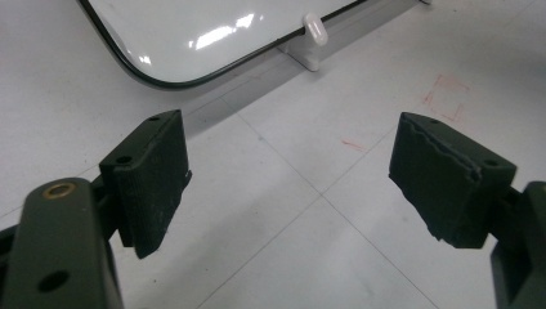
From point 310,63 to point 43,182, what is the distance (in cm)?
17.9

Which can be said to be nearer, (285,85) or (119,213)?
(119,213)

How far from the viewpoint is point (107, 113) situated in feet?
0.556

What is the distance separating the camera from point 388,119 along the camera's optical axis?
0.193 meters

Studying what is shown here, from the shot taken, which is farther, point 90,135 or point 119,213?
point 90,135

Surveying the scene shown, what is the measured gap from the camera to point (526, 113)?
0.214 m

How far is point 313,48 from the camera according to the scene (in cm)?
19.2

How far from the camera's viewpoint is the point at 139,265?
0.416ft

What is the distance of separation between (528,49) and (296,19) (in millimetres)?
238

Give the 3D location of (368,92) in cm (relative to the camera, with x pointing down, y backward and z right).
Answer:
(-4.6, -20.6, 7.1)

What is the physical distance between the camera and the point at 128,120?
0.169 meters

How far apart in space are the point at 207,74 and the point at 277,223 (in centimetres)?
8.8

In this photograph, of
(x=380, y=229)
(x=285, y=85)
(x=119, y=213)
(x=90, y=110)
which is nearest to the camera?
(x=119, y=213)

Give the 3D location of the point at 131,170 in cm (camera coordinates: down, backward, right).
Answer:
(0.4, -7.0, -3.6)

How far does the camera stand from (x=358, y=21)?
9.99 inches

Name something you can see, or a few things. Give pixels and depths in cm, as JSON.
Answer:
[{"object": "whiteboard", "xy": [195, 39], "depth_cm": 14.9}]

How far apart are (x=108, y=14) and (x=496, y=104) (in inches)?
10.43

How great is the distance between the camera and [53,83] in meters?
0.177
